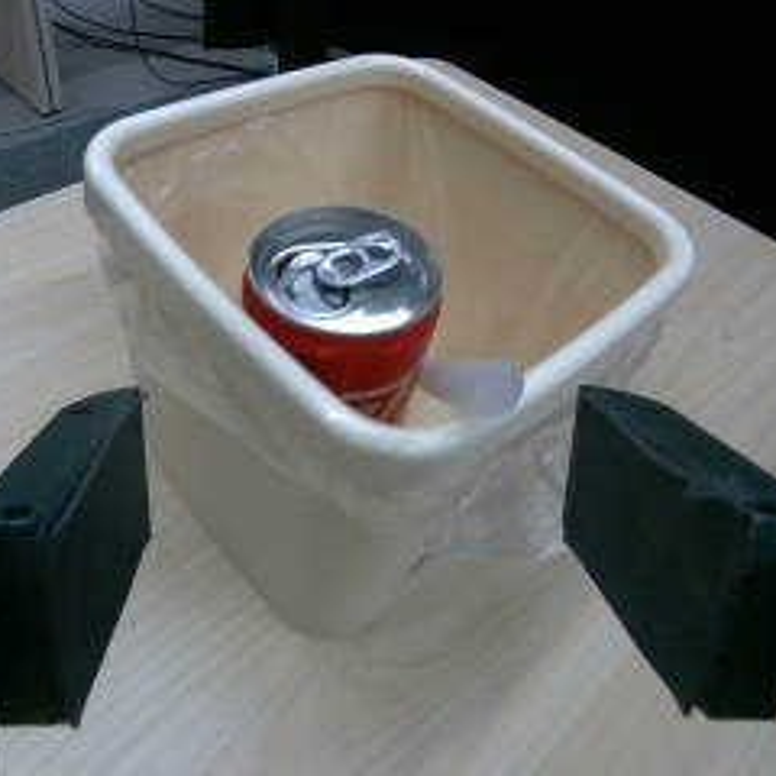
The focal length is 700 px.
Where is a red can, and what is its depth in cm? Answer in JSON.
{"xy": [344, 308], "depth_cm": 18.6}
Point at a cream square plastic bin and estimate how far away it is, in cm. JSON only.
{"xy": [606, 218], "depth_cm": 24.9}
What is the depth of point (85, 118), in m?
1.638
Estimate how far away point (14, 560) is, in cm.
6.7
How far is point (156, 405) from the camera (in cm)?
27.6
